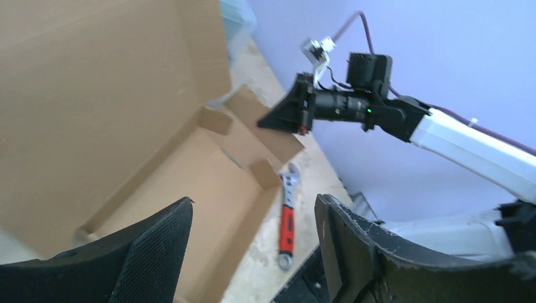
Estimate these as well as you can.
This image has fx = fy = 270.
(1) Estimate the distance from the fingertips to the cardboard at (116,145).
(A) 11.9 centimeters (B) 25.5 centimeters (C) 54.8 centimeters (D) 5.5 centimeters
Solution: (B)
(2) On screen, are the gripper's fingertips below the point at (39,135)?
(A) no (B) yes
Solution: (B)
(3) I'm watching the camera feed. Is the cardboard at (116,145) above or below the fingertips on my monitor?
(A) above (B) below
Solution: (A)
